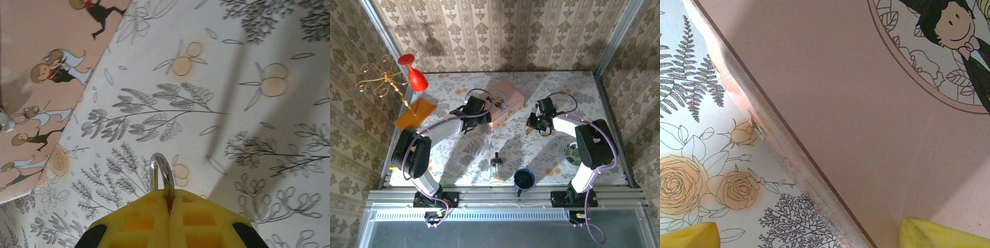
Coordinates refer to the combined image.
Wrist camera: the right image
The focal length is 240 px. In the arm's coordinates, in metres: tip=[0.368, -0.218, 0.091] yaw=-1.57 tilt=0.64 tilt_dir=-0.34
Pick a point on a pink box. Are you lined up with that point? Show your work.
Pink box: at (849, 91)
Going straight down, the gripper lands at: (781, 210)
Offset right in the picture ≈ 0.016 m
Offset up in the picture ≈ 0.056 m
Picture right, in the arm's axes = (cos(yaw), sin(yaw)) = (cos(-1.57), sin(-1.57)) = (0.001, -1.000)
Picture up, in the arm's axes = (-sin(yaw), cos(yaw)) = (1.000, 0.001)
Move = offset right × picture right + offset up × picture up = 0.016 × (0.001, -1.000) + 0.056 × (1.000, 0.001) = (0.056, -0.016) m
Target = tip + move = (0.368, -0.218) + (0.056, -0.016) = (0.424, -0.234) m
Distance to move = √(0.056² + (-0.016)²) = 0.058 m
Lined up (within 0.02 m)? 0.058 ≥ 0.02, so no
